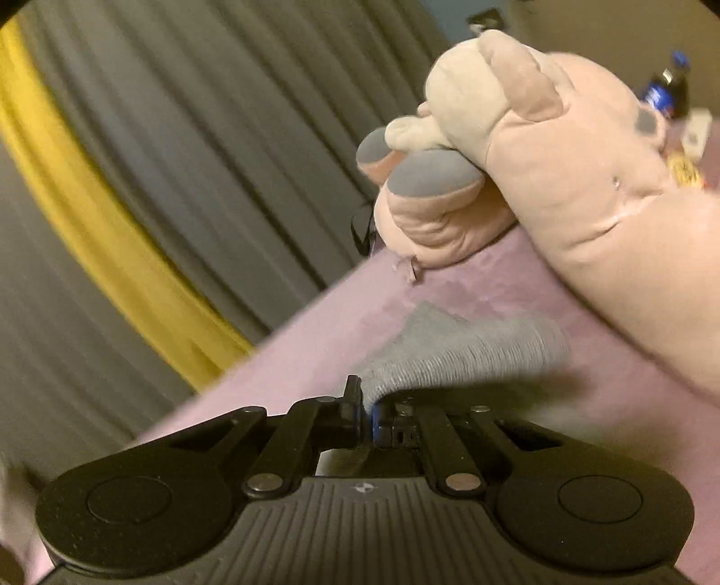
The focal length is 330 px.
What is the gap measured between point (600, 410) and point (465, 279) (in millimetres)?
234

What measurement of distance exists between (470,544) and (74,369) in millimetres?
1540

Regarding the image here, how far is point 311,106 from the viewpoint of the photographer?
1.048m

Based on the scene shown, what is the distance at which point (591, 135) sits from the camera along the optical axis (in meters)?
0.195

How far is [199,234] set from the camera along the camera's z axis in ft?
3.471

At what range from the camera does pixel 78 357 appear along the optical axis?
982mm

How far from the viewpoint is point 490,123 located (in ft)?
0.890

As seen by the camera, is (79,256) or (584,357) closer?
(584,357)

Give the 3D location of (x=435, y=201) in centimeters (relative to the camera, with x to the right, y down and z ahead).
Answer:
(8.0, -12.2, 36.7)

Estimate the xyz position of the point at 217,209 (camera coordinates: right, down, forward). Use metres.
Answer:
(-0.502, -0.339, 1.049)

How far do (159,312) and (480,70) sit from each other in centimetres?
122.0

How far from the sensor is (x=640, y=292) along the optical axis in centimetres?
18.7

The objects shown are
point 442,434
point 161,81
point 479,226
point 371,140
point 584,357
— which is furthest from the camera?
point 161,81

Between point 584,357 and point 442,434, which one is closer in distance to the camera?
point 442,434

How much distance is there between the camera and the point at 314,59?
3.223 feet

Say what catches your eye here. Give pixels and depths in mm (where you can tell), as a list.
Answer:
- pink cover (315, 342): 479 mm
- dark bottle (671, 90)
- large pink plush toy (563, 180): 222 mm

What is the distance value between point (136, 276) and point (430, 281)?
105.9 cm

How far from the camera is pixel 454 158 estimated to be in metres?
0.361
